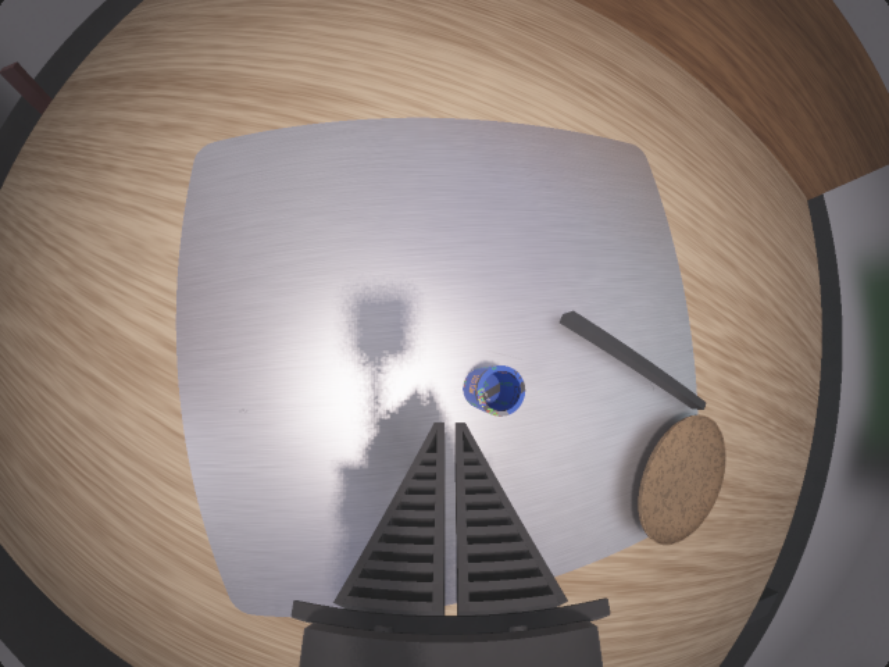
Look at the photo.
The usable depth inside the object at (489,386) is 4 centimetres.
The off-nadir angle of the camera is 12°.
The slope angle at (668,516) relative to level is 0°.
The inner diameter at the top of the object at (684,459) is 13 centimetres.
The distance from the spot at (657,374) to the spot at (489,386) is 15 centimetres.
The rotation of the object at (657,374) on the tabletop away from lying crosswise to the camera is 27°.
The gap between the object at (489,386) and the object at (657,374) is 6 centimetres.
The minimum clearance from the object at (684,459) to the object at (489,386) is 15 centimetres.
